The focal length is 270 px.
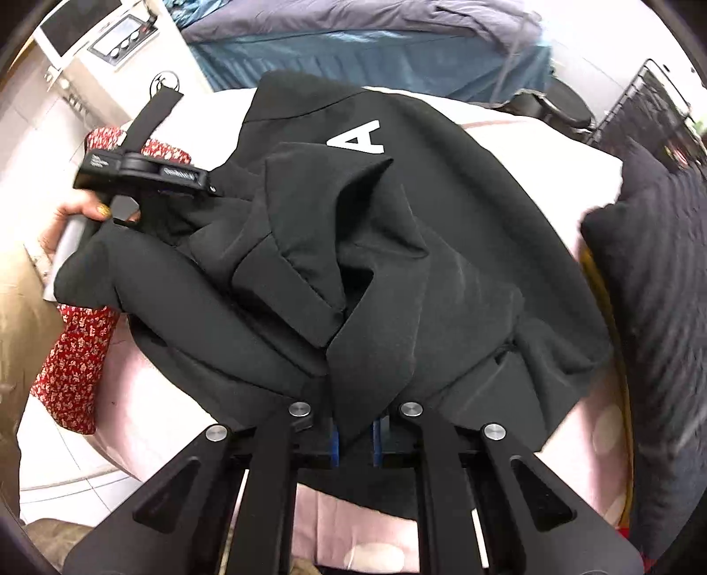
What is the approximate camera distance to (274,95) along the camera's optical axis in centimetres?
28.4

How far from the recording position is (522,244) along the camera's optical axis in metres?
0.21

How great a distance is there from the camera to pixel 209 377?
0.18 metres

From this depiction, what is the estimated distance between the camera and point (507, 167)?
31.0 centimetres

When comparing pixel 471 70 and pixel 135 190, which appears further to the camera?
pixel 471 70

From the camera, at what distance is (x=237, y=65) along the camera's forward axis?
0.90 meters

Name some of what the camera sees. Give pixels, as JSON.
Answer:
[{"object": "dark knitted garment", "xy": [653, 309]}, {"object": "white machine", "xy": [89, 40]}, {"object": "black wire rack", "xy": [653, 105]}]

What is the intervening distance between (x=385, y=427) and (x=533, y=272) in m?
0.20

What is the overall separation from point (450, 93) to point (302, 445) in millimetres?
1001

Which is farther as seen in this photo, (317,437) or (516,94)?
(516,94)

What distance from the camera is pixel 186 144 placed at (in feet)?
1.05

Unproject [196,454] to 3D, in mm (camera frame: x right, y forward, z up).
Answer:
(-47, 60, -51)

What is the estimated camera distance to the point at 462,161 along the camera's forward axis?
0.742 feet

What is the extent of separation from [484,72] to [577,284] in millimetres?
767

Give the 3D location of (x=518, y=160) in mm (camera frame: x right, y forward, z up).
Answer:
(243, 312, 184)

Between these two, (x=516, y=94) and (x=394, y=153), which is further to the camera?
(x=516, y=94)

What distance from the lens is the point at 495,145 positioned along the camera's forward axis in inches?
12.71

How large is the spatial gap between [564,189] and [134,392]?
669mm
